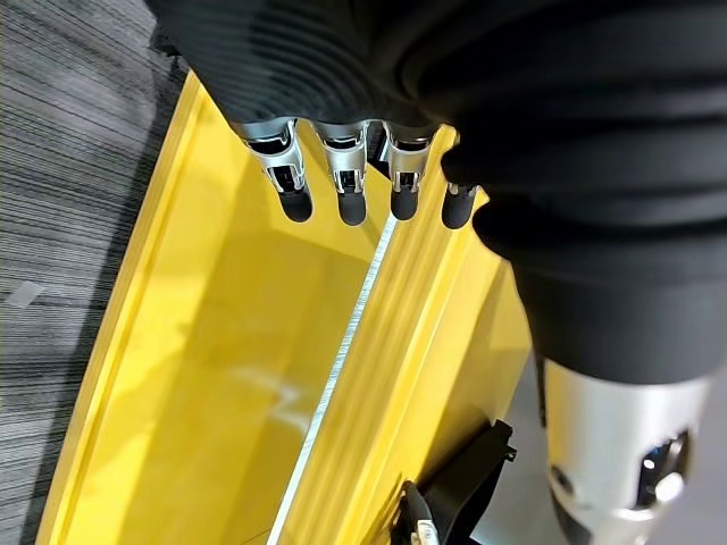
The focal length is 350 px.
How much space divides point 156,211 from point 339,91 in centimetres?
41.5

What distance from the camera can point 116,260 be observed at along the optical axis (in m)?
0.56

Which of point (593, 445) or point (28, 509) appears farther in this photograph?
point (28, 509)

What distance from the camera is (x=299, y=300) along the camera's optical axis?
2.140 feet

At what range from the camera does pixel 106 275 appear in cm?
55.2

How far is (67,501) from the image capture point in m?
0.43

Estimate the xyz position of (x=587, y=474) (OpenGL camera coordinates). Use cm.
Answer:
(4.4, -3.6, -7.2)

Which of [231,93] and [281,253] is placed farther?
[281,253]

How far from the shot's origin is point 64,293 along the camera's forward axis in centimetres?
51.3

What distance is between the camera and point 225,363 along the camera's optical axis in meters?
0.56

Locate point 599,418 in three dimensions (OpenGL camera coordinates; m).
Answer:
(0.041, -0.023, -0.065)

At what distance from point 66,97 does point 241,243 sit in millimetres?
278

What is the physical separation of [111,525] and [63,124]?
540 millimetres

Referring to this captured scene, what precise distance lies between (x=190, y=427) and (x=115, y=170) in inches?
15.64

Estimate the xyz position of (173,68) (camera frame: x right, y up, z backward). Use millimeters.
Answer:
(-303, 344, -545)

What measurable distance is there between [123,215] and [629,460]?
2.175 ft

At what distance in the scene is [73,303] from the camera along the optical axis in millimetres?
526

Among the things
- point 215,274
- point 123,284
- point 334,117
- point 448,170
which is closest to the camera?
point 448,170

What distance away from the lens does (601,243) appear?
0.05 m

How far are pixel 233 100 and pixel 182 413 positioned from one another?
0.55 metres

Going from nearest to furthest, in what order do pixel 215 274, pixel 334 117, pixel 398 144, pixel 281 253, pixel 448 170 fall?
1. pixel 448 170
2. pixel 334 117
3. pixel 398 144
4. pixel 215 274
5. pixel 281 253

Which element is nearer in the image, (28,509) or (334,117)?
(334,117)

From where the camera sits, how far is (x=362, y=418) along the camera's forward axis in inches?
9.07
